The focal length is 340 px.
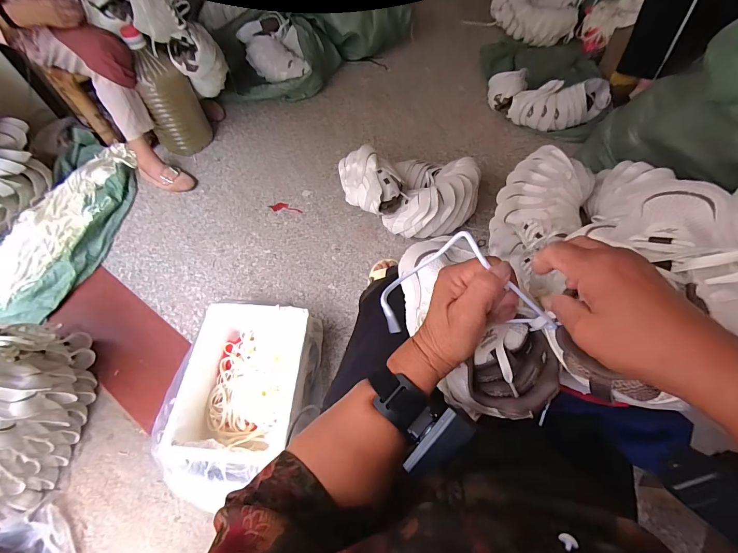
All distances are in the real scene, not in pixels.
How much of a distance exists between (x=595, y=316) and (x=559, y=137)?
1.426m

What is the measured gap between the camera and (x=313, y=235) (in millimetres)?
1158

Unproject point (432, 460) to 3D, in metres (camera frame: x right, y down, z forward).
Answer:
(0.054, 0.156, 0.289)

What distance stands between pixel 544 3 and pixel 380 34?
91.7 centimetres

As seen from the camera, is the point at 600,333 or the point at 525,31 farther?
the point at 525,31

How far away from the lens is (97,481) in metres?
0.836

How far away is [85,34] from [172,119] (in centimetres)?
29.6

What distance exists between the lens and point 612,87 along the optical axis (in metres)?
1.451

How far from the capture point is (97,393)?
91.5 centimetres

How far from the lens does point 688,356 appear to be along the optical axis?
0.189 m

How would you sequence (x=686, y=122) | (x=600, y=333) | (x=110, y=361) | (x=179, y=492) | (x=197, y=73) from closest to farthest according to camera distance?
(x=600, y=333) < (x=179, y=492) < (x=686, y=122) < (x=110, y=361) < (x=197, y=73)

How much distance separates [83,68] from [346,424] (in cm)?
142.4

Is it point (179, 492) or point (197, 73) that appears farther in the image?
point (197, 73)

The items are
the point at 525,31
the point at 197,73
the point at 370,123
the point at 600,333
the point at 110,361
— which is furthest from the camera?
the point at 525,31

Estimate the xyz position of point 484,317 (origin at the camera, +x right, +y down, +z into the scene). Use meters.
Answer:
(0.092, 0.032, 0.271)

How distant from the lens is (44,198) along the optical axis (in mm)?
1135

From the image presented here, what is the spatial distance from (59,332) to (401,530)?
120.5cm

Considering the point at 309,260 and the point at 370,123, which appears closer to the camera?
the point at 309,260

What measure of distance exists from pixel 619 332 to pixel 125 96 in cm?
140.6

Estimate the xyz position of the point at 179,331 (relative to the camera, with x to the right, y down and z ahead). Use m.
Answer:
(-0.550, 0.158, 0.986)

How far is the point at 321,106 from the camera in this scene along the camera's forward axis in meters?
1.519

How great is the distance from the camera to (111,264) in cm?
108.9

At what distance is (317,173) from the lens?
130.1 cm
